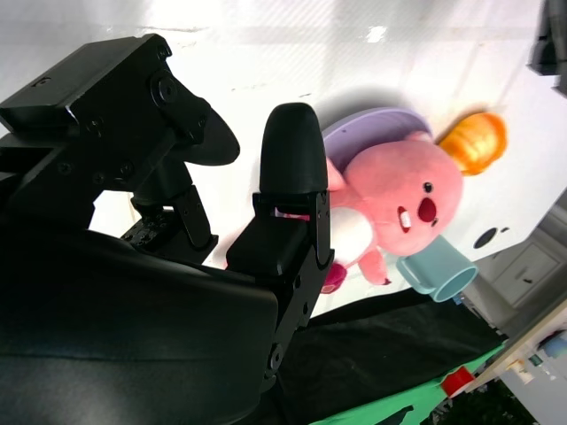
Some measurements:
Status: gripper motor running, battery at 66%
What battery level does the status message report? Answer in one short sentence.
The battery is at 66%.
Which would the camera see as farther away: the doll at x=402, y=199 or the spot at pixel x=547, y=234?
the spot at pixel x=547, y=234
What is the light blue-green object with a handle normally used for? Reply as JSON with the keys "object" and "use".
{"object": "cup", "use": "holding drinks"}
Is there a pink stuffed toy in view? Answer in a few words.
Yes, there is.
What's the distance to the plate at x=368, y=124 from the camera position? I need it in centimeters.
~34.3 centimetres
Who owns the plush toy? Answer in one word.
Unknown
